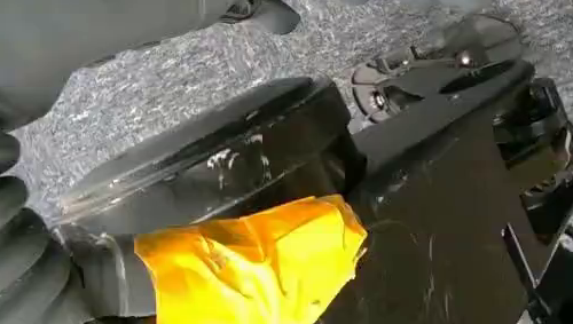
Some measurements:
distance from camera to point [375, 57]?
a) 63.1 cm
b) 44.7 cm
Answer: a
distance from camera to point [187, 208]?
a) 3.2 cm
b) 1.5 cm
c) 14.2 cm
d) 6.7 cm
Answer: c
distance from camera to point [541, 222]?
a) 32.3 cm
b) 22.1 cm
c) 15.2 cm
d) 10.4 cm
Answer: b
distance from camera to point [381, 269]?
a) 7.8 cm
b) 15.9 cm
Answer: b
